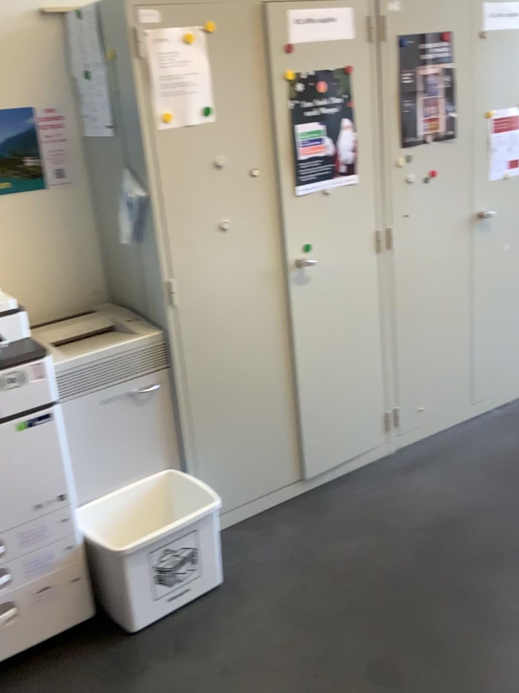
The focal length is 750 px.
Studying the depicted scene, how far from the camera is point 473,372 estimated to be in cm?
351

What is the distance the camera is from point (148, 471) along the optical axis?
2657 millimetres

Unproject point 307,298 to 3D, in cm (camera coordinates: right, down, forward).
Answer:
(18, -18, 284)

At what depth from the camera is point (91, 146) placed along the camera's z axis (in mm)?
2720

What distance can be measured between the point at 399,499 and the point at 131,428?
3.64ft

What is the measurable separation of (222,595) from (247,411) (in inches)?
25.8

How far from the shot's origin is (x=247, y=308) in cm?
271

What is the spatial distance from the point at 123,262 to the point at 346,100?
1.02m

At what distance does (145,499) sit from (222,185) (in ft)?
3.67

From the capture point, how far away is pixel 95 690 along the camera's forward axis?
2160 mm

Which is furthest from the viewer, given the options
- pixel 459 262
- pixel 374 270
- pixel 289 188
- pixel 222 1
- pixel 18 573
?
pixel 459 262

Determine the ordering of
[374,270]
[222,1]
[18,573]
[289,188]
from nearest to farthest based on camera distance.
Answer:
1. [18,573]
2. [222,1]
3. [289,188]
4. [374,270]

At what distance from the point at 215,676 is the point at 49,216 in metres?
1.65

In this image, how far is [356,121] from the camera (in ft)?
9.10

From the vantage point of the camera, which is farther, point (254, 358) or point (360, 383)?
point (360, 383)

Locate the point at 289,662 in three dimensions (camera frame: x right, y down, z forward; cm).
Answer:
(9, 90, 220)

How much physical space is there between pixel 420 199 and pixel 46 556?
1.96 meters

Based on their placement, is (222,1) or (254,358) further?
(254,358)

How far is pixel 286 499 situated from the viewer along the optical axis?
118 inches

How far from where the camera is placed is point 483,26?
303 centimetres

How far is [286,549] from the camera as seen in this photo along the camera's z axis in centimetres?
273

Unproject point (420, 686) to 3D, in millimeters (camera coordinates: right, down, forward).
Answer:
(432, 912, 2076)

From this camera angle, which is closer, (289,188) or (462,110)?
(289,188)
